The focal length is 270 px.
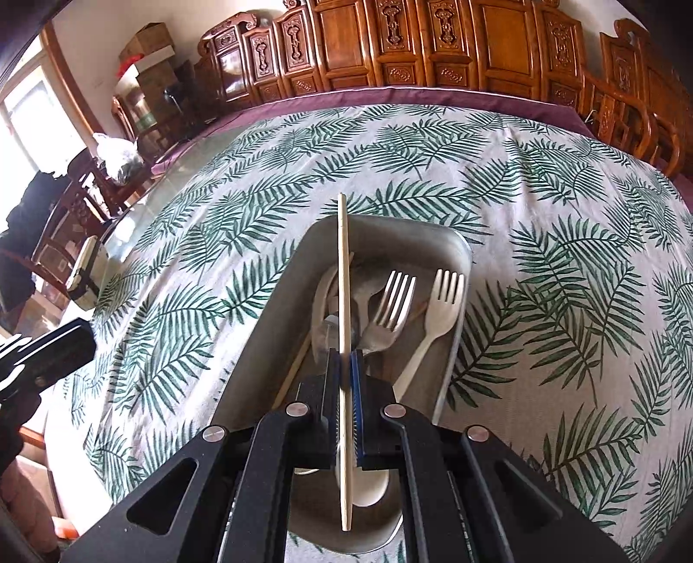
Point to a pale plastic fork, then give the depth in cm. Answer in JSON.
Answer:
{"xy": [442, 303], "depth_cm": 18.7}

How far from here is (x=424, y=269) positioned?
0.21 metres

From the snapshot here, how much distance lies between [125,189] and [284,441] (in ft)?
5.86

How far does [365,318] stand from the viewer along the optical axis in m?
0.20

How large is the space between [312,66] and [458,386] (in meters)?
1.38

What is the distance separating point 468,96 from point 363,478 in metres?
1.06

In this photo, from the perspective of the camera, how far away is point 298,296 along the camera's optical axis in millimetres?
200

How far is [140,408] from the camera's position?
0.21 m

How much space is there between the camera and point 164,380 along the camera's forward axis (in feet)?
0.72

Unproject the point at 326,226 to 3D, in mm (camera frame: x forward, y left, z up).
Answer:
(203, 14, 51)

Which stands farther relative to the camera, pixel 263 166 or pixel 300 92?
pixel 300 92

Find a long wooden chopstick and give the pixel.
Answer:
(343,269)

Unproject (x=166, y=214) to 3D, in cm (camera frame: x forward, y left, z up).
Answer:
(42.5, 35.4, 15.5)

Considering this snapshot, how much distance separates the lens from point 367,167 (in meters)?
0.33

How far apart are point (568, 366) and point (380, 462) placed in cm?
17.9

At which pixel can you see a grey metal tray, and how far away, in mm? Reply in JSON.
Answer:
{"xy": [390, 225], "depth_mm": 190}

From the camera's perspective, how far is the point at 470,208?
0.812ft

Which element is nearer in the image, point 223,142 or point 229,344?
point 229,344

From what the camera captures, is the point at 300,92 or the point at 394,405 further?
the point at 300,92

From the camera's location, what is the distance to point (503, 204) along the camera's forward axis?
24.2 centimetres

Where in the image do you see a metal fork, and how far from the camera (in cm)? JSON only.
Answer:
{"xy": [392, 299], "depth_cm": 19.3}
